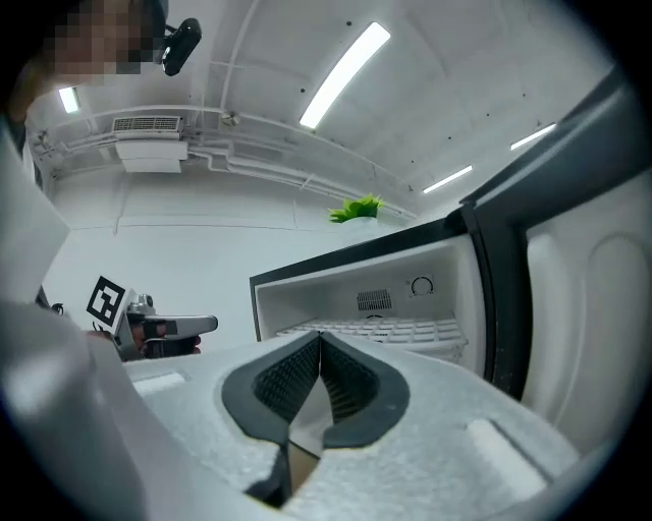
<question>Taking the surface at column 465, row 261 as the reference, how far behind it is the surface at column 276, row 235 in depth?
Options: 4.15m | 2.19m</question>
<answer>2.19m</answer>
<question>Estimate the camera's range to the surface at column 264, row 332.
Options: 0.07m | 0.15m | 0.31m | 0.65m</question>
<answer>0.31m</answer>
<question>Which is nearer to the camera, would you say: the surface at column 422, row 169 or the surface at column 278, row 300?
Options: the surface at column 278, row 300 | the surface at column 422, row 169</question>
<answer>the surface at column 278, row 300</answer>
